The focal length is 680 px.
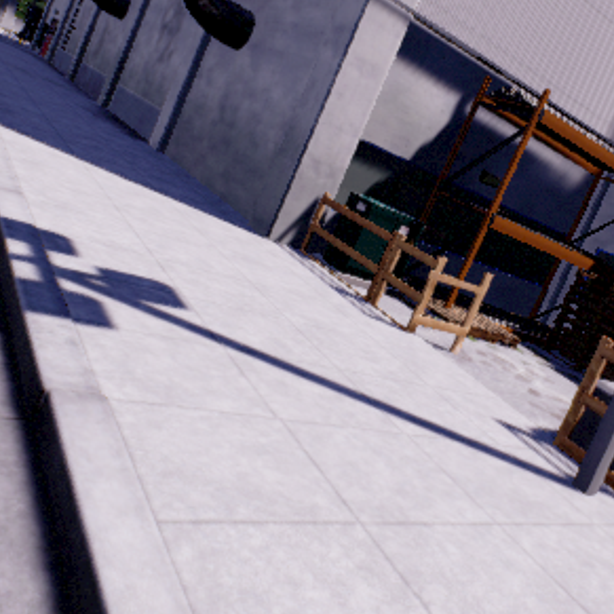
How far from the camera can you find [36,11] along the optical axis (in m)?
59.8

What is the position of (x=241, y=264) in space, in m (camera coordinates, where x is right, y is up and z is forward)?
(-0.83, 0.64, 9.79)

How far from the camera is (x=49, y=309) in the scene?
5.63 metres

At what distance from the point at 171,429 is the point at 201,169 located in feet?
42.4

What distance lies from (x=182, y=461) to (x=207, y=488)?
28 cm

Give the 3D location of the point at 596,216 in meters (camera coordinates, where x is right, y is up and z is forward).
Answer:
(7.37, 2.32, 16.02)

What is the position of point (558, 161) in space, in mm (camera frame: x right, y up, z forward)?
(6008, 3495, 15076)

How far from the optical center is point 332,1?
13089 millimetres

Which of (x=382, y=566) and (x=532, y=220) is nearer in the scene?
(x=382, y=566)

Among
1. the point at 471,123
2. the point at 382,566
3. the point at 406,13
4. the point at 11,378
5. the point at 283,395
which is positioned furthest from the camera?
the point at 471,123

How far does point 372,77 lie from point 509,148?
4.05 metres

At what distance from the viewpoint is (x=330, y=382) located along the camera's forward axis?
21.2 feet

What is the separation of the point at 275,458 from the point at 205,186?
1232cm

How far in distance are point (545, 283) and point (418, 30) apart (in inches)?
287

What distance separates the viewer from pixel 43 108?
17975 millimetres

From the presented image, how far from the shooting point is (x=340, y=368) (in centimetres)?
700

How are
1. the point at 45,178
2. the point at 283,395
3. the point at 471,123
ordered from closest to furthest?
the point at 283,395 → the point at 45,178 → the point at 471,123

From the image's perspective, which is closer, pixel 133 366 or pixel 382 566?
pixel 382 566

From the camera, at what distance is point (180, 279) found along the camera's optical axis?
789 cm

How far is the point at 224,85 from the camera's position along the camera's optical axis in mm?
16804

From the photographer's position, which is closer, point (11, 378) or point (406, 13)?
point (11, 378)

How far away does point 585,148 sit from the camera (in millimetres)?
12597

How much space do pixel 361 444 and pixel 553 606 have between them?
184cm
